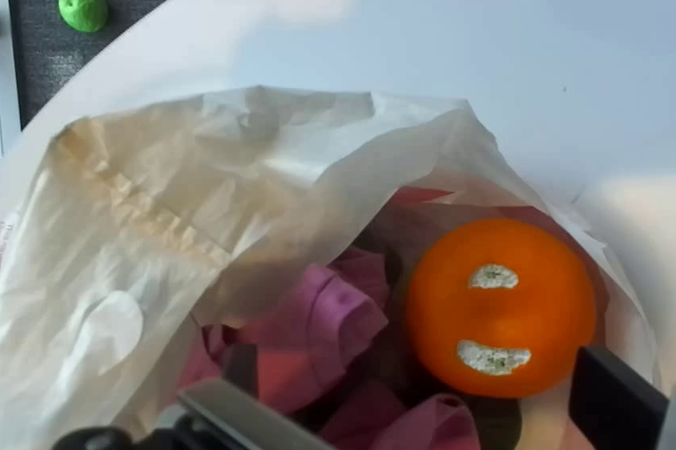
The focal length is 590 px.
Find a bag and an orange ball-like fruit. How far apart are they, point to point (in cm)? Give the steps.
Bag: at (110, 231), depth ≈ 18.4 cm
Orange ball-like fruit: at (500, 308), depth ≈ 22.4 cm
Difference across the image ≈ 13.8 cm
Depth difference = 22.4 − 18.4 = 4.0 cm
Total distance = √(difference across the image² + depth difference²) = √(13.8² + 4.0²) = 14.4 cm
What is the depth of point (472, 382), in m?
0.23
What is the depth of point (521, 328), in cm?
22.2
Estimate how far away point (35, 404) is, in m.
0.17
